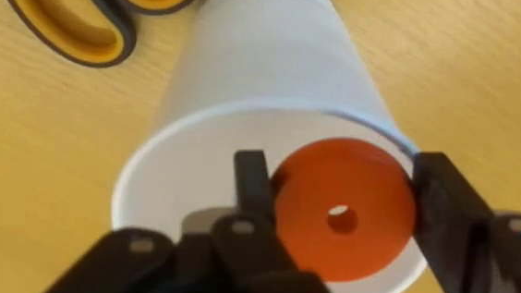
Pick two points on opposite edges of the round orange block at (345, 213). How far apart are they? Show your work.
Physical span ≈ 3.5 cm
Edge pixels: (342, 137), (348, 281)
Span in the image = √((348 − 342)² + (281 − 137)²) = 144 px
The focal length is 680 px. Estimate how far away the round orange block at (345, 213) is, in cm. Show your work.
Depth = focal length × physical span ÷ span in the image = 680 × 3.5 ÷ 144 = 16.5 cm
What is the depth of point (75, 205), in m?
0.320
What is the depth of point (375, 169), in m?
0.156
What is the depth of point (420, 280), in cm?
34.8
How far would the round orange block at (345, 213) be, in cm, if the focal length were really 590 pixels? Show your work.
Depth = focal length × physical span ÷ span in the image = 590 × 3.5 ÷ 144 = 14.3 cm
